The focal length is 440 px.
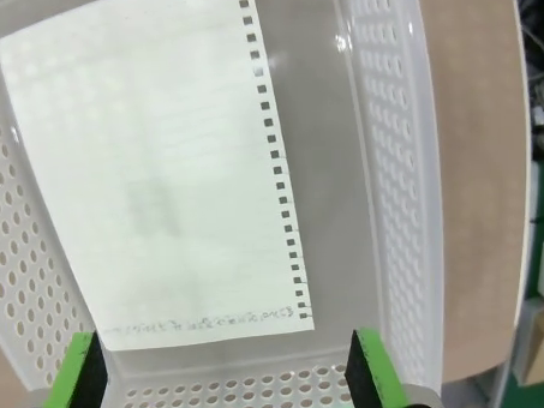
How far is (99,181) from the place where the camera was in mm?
227

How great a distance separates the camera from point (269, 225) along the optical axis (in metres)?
0.238

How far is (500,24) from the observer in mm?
199

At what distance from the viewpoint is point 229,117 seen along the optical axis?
0.705 feet

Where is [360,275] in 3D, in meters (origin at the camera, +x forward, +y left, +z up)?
(0.252, -0.053, -0.042)

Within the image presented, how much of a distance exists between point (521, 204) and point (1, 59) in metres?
0.311

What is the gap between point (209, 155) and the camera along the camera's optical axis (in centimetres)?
22.2

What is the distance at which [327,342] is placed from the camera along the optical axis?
0.890 feet

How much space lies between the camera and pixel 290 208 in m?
0.234

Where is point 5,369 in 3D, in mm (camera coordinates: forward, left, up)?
(286, 212, -132)

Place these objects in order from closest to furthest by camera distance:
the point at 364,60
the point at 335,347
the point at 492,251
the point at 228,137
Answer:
the point at 364,60 < the point at 228,137 < the point at 492,251 < the point at 335,347

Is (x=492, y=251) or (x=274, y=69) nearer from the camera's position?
(x=274, y=69)

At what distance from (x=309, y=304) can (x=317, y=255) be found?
0.034 meters

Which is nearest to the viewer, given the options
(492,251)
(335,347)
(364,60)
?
(364,60)

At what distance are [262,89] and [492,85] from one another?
0.125 meters

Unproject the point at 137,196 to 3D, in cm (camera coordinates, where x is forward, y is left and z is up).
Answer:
(23.0, 7.3, 0.4)

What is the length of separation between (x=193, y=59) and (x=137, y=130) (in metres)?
0.047

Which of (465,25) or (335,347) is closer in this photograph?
(465,25)

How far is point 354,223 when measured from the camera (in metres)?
0.239

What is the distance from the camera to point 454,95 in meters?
0.214

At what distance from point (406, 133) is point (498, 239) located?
0.133m

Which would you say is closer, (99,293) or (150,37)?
(150,37)

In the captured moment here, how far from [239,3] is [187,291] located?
0.537ft
